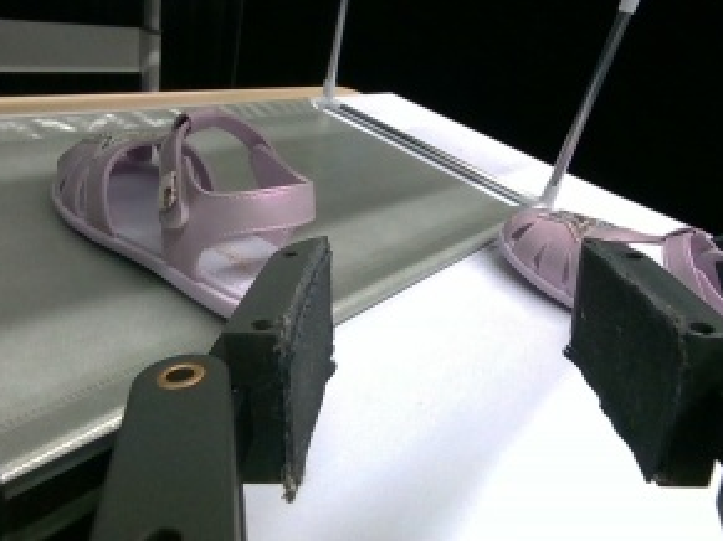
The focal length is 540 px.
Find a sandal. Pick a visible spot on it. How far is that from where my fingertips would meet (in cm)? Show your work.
Where the fingertips would meet: pixel (453, 279), depth ≈ 11.4 cm
Sandal: pixel (204, 236), depth ≈ 22.2 cm
Forward = object depth - fingertip depth = 22.2 - 11.4 = 10.8 cm
Right of the fingertips ≈ -9.3 cm
Down from the fingertips ≈ -1.0 cm
Total distance = √(forward² + right² + down²) = √(10.8² + (-9.3)² + (-1.0)²) = 14.3 cm
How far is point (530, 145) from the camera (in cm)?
128.2
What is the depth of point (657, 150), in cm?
117.3
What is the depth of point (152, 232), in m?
0.275
